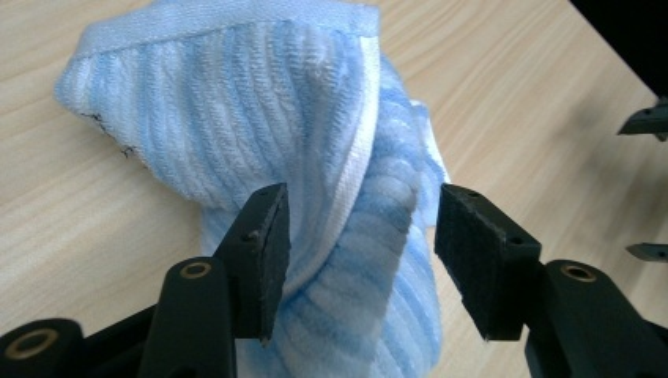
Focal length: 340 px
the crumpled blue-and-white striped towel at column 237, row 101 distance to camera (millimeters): 117
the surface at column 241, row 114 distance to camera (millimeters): 118
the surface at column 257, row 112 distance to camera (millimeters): 117
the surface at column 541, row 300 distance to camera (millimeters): 68
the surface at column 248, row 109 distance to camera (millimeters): 117
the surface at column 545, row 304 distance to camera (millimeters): 65
